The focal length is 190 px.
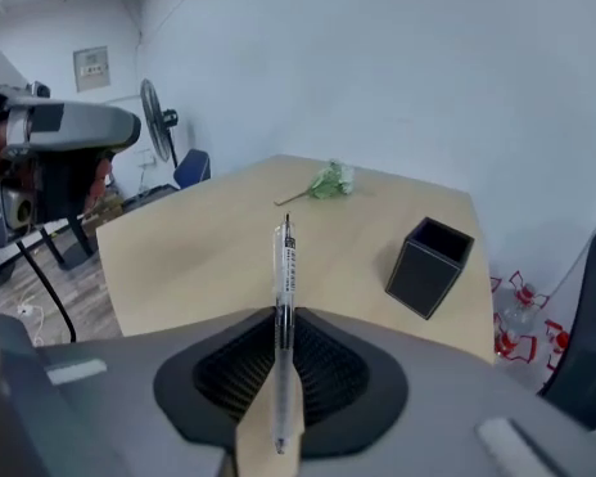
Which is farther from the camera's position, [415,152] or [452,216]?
[415,152]

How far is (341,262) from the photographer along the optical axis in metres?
0.40

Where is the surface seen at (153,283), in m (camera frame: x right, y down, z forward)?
(-0.295, 0.100, 0.343)

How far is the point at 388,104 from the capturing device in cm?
65.7

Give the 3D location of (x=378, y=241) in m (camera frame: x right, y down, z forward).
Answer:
(0.190, 0.008, 0.447)

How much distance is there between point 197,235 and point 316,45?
0.97 metres

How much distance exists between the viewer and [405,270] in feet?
0.92

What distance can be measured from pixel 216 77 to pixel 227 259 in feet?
4.73

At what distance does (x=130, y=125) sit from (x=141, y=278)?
0.38 metres

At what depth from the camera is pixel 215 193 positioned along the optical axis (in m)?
0.68

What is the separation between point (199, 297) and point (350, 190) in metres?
0.54

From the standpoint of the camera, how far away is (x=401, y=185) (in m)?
0.70

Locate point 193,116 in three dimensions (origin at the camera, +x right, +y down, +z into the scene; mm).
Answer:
(-970, -1118, 1445)

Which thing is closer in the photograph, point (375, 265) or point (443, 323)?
point (443, 323)

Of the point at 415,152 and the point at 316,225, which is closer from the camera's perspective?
the point at 316,225

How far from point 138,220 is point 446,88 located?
1.20 metres

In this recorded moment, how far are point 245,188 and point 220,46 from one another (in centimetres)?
117.0

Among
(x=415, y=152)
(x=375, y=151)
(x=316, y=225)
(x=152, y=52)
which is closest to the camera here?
(x=316, y=225)

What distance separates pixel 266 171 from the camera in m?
0.86

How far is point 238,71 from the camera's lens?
3.102 feet

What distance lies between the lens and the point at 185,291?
0.34 meters

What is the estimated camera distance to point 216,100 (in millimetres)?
1187

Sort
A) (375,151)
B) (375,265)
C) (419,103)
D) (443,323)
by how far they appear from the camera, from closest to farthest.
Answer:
(443,323) < (375,265) < (419,103) < (375,151)
